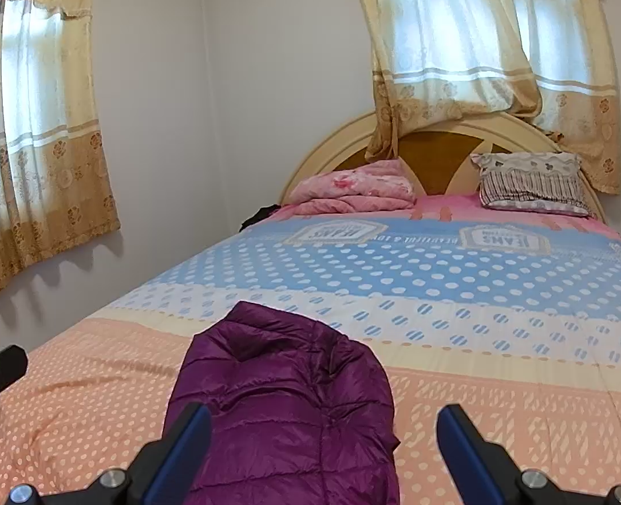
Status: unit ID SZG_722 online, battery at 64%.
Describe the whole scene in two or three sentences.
A bed with a patterned blue, white and peach cover stands in a room with pale walls and a curved wooden headboard. A purple quilted garment lies on the near part of the bed, while a folded pink item and a patterned pillow rest near the headboard. Beige and gold curtains hang over the bright windows, and the dark gripper fingers show at the bottom of the view.
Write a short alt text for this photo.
A purple quilted garment lies on a colorful bed in a bedroom with curtained windows.
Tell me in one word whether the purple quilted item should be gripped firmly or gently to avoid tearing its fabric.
Gently
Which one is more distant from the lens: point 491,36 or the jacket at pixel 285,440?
Point 491,36
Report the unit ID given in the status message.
The unit ID is SZG_722.
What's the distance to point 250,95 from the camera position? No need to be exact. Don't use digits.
Two hundred twenty-five centimetres
